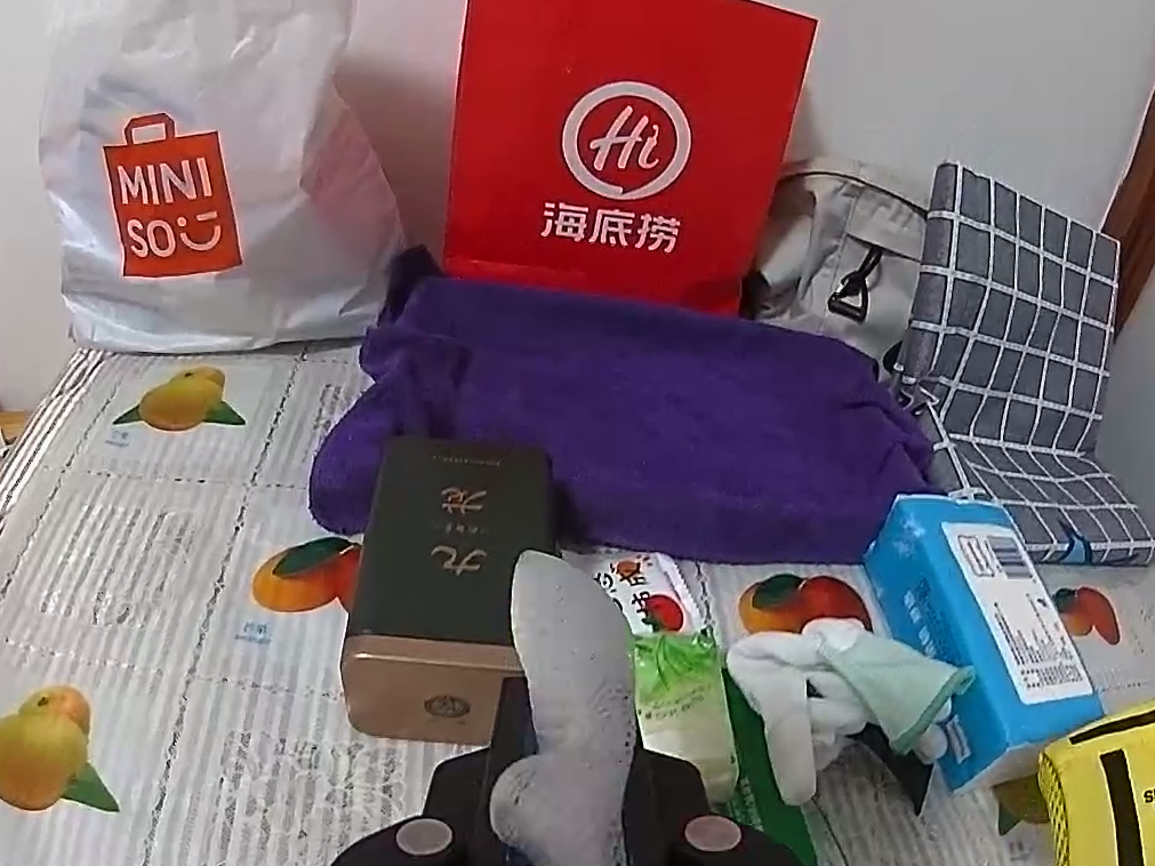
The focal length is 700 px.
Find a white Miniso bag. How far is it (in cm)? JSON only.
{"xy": [208, 129], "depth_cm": 29.8}
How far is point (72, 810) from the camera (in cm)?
21.9
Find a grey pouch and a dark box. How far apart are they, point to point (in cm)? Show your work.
Grey pouch: at (845, 253), depth ≈ 49.5 cm
Dark box: at (450, 586), depth ≈ 26.0 cm
Gap across the image ≈ 35.6 cm
Depth gap = 49.5 − 26.0 = 23.5 cm
Straight-line distance = √(gap across the image² + depth gap²) = √(35.6² + 23.5²) = 42.7 cm
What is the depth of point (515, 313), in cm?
48.2
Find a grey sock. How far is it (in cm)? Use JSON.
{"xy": [575, 758], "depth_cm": 9.1}
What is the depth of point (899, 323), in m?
0.501
